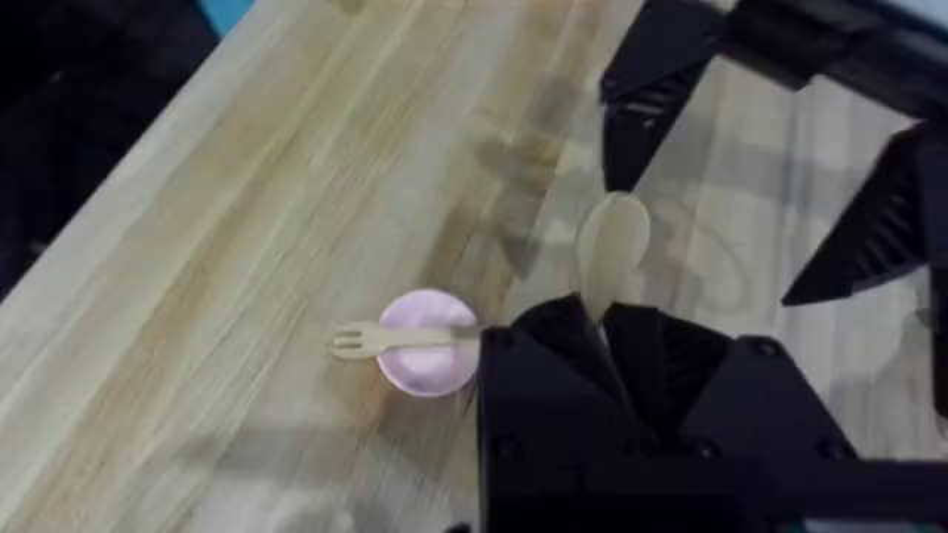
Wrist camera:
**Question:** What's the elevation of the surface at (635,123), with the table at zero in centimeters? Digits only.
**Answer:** 19.2

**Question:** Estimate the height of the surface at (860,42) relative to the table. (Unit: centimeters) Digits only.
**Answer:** 25.6

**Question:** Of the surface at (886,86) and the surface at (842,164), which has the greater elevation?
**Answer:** surface at (886,86)

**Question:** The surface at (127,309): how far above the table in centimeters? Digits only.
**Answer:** 0.0

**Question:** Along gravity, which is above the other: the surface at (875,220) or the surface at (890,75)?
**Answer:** surface at (890,75)

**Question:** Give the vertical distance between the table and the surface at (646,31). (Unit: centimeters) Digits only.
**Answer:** 22.1

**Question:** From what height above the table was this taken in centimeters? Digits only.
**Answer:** 38.9

